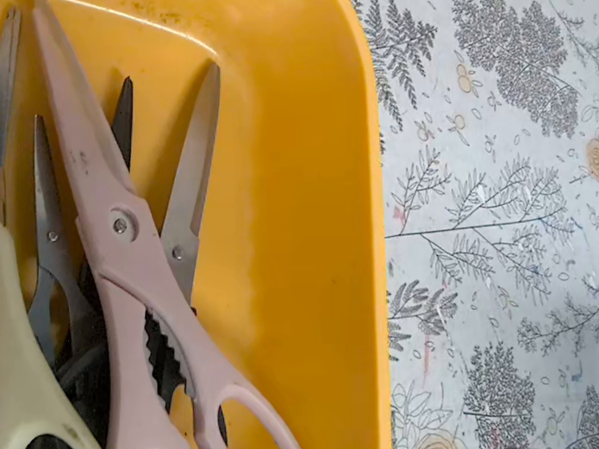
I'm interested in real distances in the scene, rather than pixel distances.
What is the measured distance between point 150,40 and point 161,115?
0.029 m

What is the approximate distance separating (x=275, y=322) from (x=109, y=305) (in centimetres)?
7.6

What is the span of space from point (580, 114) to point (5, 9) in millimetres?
388

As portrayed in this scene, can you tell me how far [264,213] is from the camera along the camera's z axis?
0.792 ft

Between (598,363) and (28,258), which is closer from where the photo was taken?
(28,258)

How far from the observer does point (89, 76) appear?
20.5 centimetres

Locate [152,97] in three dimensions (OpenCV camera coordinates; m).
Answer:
(-0.059, -0.047, 0.221)

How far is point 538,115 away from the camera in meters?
0.403

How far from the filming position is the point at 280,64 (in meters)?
0.232

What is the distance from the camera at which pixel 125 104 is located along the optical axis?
0.209 m

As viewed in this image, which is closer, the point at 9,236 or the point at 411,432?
the point at 9,236

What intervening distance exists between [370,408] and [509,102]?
250 mm

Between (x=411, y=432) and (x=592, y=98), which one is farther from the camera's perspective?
(x=592, y=98)

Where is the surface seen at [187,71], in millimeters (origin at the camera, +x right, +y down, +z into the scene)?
(-47, -60, 231)

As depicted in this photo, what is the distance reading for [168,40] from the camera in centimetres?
22.6

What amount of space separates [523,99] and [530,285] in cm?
11.1

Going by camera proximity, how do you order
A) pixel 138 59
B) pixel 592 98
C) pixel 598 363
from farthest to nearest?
pixel 592 98 > pixel 598 363 > pixel 138 59

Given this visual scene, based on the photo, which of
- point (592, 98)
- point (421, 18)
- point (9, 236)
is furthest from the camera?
point (592, 98)

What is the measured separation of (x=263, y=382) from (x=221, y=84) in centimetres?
11.4

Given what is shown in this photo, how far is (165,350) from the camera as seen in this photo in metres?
0.192

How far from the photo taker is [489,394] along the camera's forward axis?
34.0 cm

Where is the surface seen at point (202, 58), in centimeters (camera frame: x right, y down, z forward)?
(-4.2, -6.6, 23.6)

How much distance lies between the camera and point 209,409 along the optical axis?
7.42 inches
